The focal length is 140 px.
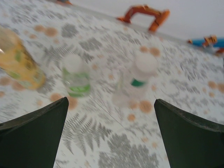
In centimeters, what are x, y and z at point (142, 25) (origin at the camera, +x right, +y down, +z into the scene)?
(11.8, -22.7, 53.6)

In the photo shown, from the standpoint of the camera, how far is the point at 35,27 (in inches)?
17.87

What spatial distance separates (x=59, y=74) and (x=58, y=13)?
23.9 cm

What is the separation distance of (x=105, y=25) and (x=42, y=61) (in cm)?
24.7

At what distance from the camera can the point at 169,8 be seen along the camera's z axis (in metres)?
0.45

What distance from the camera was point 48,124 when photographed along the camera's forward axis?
104 mm

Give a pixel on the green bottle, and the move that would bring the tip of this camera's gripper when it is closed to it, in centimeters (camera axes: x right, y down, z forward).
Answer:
[75,80], offset (-7.3, -2.6, 13.1)

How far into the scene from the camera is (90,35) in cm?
47.2

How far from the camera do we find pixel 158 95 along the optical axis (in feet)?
1.39

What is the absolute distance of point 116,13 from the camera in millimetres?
526

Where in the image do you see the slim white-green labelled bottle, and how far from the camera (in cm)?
[137,83], 24.8 cm

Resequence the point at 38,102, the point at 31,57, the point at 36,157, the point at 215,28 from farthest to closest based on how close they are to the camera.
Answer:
1. the point at 215,28
2. the point at 38,102
3. the point at 31,57
4. the point at 36,157

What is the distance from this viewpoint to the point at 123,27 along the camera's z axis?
0.51m

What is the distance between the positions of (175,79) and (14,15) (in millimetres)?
582

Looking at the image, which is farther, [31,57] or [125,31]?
[125,31]

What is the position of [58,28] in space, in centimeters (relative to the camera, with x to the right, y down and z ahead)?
(-18.5, -18.8, 46.6)

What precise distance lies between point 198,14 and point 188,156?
0.51m

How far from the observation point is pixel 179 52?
0.50 m

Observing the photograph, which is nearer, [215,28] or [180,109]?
[180,109]
